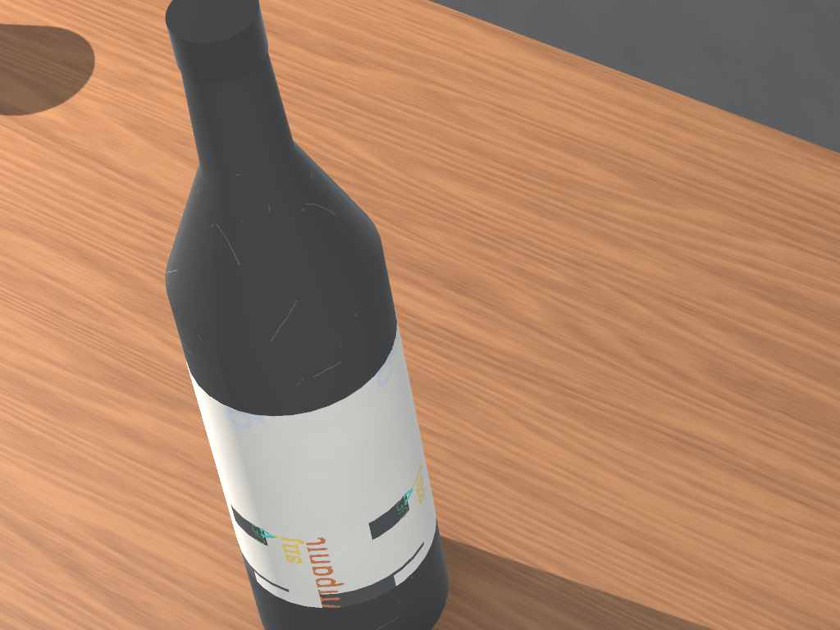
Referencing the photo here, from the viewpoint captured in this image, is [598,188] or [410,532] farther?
[598,188]

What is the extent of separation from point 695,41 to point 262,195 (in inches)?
29.04

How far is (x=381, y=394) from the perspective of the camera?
0.957 metres

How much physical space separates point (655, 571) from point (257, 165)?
0.892 feet

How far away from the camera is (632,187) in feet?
3.966

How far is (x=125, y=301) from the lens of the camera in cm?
120.2

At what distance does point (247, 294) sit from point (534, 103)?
374mm

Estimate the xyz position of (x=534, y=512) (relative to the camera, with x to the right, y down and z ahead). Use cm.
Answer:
(4.6, 7.9, 109.1)

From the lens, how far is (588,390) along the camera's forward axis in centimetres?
113.1

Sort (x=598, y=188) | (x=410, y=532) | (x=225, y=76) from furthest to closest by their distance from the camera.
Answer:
(x=598, y=188)
(x=410, y=532)
(x=225, y=76)

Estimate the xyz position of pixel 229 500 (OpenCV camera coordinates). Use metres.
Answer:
(-0.070, 0.068, 1.007)

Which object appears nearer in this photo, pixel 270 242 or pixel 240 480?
pixel 270 242

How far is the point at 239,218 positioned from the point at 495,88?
0.386 m

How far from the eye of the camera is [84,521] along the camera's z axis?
1118 mm

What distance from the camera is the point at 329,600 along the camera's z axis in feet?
3.339

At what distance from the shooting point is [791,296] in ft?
3.780

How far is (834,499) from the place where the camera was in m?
1.076

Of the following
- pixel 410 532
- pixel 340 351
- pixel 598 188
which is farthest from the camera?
pixel 598 188

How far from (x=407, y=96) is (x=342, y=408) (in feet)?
1.150

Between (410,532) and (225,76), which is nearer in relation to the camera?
(225,76)

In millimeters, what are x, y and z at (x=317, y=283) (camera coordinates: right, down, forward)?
(-34, -11, 911)

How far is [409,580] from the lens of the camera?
3.374 feet

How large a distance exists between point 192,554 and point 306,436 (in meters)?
0.167
